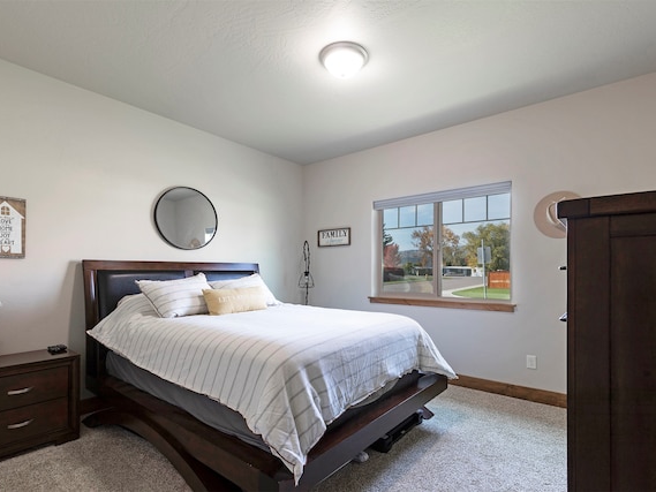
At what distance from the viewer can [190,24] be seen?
206 cm

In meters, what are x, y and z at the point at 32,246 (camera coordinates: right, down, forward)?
(-2.13, 0.00, 2.53)

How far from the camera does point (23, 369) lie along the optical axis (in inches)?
84.3

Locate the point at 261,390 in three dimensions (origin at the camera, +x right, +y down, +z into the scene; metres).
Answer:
(-0.30, 0.64, 1.56)

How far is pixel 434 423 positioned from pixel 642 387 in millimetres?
2201

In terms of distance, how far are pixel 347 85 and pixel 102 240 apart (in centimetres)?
235

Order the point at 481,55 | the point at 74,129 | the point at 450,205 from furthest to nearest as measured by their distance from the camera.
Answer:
the point at 450,205 → the point at 74,129 → the point at 481,55

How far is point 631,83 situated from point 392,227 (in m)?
2.31

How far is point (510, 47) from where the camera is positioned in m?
2.27

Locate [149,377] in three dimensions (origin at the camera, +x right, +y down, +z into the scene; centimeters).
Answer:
(-113, 83, 222)

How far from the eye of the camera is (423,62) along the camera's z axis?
7.97ft

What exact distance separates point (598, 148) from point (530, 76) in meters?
0.82

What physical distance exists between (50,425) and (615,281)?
2981mm

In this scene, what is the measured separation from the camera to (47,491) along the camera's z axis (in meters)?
1.79

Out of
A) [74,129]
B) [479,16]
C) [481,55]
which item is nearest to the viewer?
[479,16]

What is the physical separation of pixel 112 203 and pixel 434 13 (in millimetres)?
2777

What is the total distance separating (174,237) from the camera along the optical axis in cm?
340

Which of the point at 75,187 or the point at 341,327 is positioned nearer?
the point at 341,327

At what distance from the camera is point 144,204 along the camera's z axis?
320 cm

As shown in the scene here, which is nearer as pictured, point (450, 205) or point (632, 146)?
point (632, 146)

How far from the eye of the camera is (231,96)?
115 inches

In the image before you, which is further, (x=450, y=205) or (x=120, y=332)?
(x=450, y=205)

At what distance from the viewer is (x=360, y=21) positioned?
2022 millimetres
